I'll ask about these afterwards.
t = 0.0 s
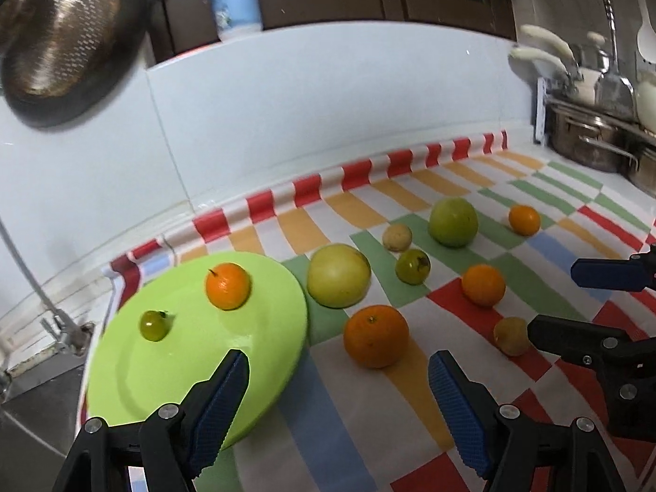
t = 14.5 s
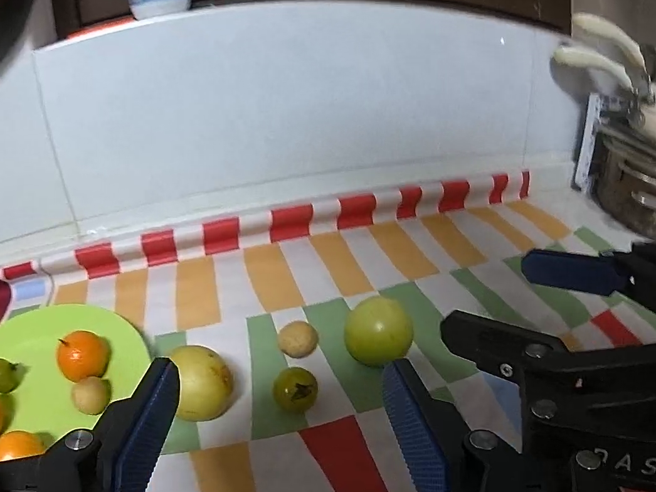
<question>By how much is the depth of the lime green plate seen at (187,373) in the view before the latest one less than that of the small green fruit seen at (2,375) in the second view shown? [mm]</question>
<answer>45 mm</answer>
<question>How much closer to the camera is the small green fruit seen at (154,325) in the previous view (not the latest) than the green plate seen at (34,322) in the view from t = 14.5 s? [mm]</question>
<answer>88 mm</answer>
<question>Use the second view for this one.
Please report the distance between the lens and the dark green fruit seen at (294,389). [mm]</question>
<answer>230 mm</answer>
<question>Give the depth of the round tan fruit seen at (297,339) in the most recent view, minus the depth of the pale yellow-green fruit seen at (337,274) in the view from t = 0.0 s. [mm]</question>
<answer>64 mm</answer>
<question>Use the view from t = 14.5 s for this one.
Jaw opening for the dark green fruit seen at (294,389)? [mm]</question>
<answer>28 mm</answer>
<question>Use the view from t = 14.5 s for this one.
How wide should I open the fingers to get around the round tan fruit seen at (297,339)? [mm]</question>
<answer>28 mm</answer>
